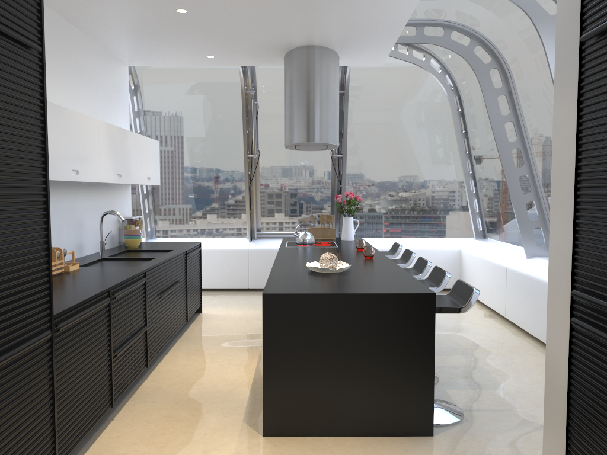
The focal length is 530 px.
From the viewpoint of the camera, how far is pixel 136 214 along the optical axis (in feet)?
26.0

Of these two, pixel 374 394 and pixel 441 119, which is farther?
pixel 441 119

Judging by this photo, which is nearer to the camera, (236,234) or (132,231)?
(132,231)

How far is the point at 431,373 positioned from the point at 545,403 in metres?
0.65

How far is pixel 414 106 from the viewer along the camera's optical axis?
7383 mm

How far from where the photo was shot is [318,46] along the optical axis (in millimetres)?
5239

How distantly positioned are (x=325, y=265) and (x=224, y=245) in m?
3.99

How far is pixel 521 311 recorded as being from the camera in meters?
5.36

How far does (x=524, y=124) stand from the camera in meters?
5.58

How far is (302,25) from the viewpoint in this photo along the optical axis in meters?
4.60

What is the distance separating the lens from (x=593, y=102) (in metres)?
2.15

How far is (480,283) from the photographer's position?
263 inches

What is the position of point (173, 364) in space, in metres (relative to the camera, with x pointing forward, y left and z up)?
(4.40, 1.09, -1.15)

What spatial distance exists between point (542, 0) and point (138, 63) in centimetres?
416

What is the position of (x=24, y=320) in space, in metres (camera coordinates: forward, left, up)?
(2.26, 1.20, -0.40)

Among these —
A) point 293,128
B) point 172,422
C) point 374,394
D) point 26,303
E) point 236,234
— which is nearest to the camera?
point 26,303

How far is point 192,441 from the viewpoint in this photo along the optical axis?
9.98 ft

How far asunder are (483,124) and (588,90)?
478 centimetres

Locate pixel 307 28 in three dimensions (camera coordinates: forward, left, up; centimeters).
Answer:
(470, -4, 178)

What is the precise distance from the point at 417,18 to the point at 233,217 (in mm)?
3919

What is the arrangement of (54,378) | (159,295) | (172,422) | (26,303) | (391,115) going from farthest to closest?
(391,115)
(159,295)
(172,422)
(54,378)
(26,303)

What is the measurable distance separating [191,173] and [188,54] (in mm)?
2402

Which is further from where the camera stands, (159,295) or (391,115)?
(391,115)
